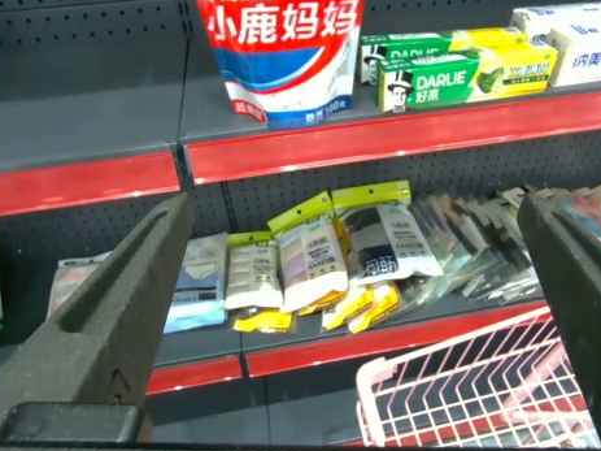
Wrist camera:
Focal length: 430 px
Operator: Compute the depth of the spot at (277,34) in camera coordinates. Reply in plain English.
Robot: In camera coordinates, the spot at (277,34) has a depth of 37.3 centimetres.
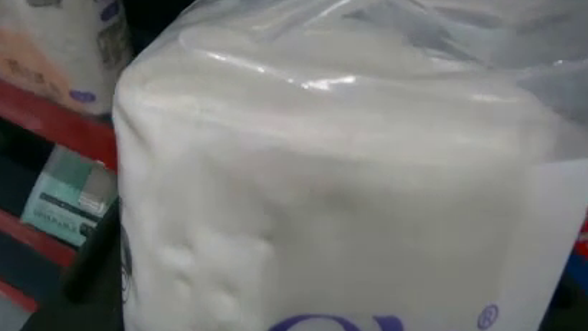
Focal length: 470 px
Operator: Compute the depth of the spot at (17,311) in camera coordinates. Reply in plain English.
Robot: In camera coordinates, the spot at (17,311) has a depth of 122.5 centimetres.
